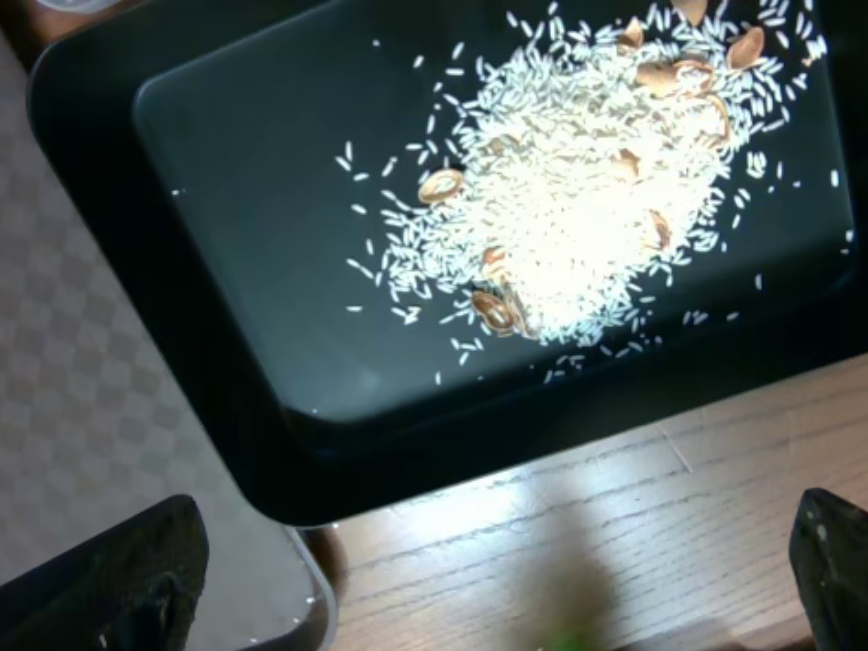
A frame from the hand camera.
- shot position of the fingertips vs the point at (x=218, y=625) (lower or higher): Higher.
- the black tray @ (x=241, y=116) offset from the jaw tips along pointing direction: 16.2 centimetres.
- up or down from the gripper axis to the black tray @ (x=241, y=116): Up.
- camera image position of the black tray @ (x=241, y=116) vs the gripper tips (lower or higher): Higher.
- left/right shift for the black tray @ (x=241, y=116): Left 9.3 centimetres.
